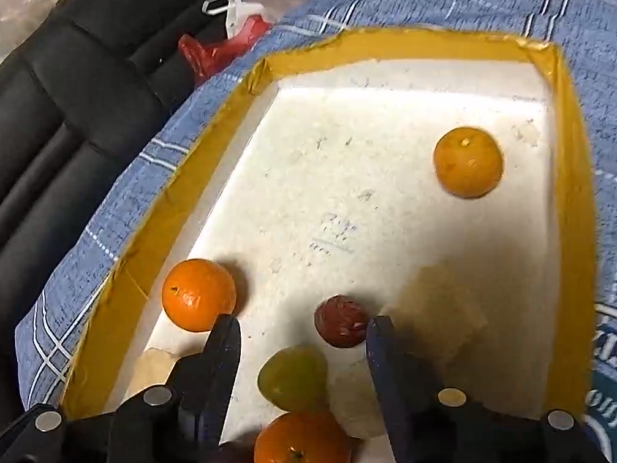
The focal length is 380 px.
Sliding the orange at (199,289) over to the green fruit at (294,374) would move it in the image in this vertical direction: down.
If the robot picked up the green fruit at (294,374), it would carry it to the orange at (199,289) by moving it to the left in the frame.
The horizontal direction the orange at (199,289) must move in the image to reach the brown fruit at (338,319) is right.
